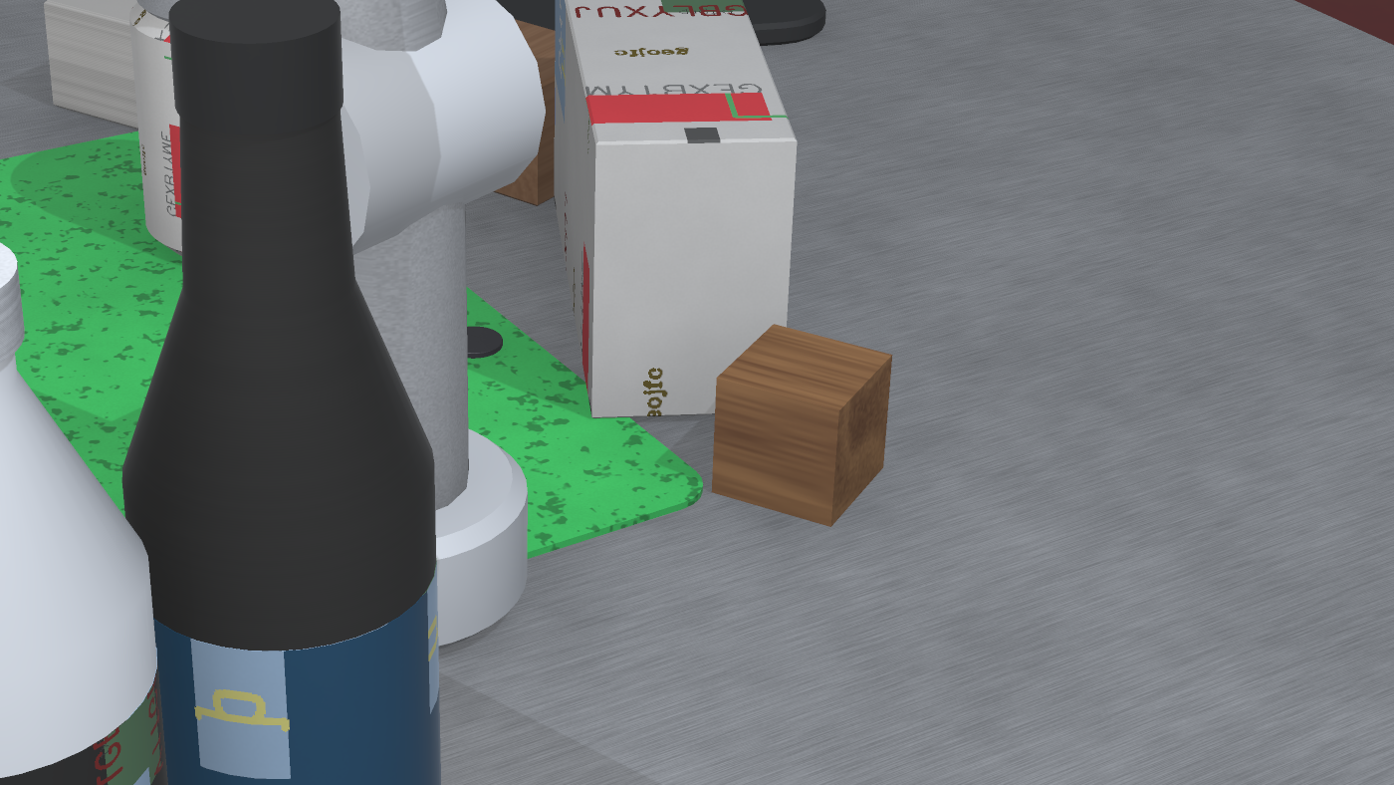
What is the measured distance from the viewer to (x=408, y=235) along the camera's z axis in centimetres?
62.8

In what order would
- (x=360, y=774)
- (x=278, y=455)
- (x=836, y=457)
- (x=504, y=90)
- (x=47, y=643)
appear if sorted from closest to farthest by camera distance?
(x=47, y=643) → (x=278, y=455) → (x=360, y=774) → (x=504, y=90) → (x=836, y=457)

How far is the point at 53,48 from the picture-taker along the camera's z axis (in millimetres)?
978

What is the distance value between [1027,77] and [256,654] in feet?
2.10

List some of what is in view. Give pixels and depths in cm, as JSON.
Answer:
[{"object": "cube", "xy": [801, 423], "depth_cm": 73.0}]

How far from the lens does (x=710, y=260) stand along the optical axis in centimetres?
76.5

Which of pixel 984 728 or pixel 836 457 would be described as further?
pixel 836 457

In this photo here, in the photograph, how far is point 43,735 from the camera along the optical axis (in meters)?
0.43

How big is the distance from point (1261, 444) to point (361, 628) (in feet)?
1.28

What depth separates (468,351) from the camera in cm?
81.9

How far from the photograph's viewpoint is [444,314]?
25.44 inches

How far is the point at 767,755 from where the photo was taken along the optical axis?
0.65 m

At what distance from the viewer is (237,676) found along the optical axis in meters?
0.48

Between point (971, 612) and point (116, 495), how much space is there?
249 mm

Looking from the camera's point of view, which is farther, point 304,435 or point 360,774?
point 360,774

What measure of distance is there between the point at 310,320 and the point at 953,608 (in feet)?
0.95

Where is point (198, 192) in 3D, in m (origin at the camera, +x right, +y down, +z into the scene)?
(-0.089, -0.036, 0.454)

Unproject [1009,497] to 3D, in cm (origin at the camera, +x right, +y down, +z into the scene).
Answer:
(9.3, 3.1, 75.9)
